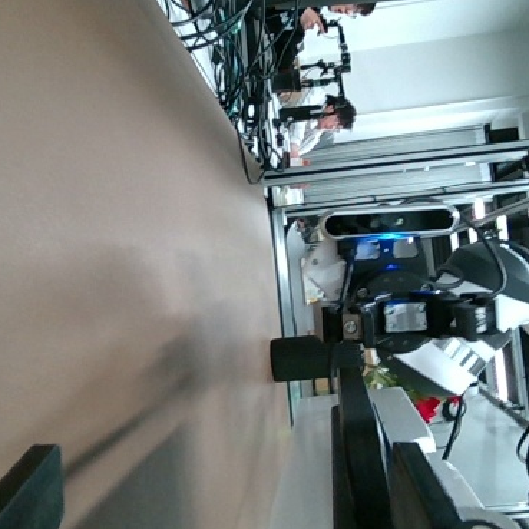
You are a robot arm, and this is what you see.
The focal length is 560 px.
Q1. What horizontal-and-vertical displacement aligns the gripper with the handle located at (x=356, y=468) in cm? Answer in a sentence.
A1. Correction is 5.7 centimeters right and 6.2 centimeters down.

